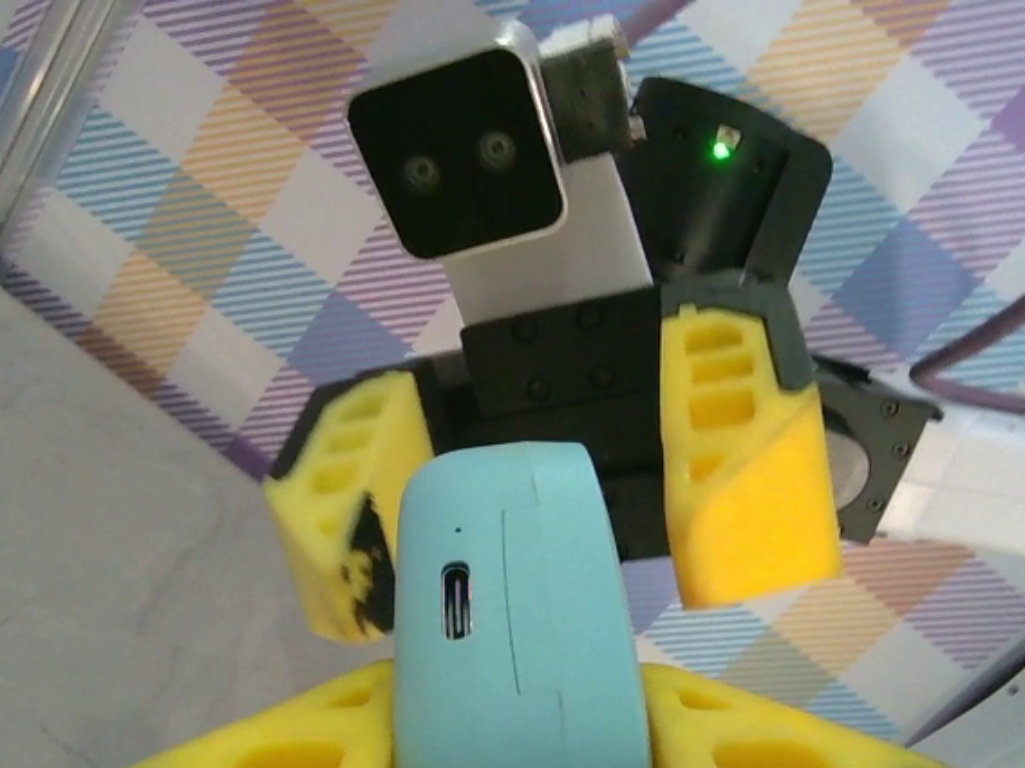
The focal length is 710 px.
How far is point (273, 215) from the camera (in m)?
0.642
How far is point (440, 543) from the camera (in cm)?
7.8
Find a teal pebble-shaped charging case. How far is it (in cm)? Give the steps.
Pixel: (521, 669)
Endpoints: (394, 655), (635, 655)
Apparent size = 635 - 394 = 241 px
Physical size: about 2.4 cm
Depth = focal length * physical size / apparent size = 710 * 2.4 / 241 = 7.1 cm
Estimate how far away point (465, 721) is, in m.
0.065
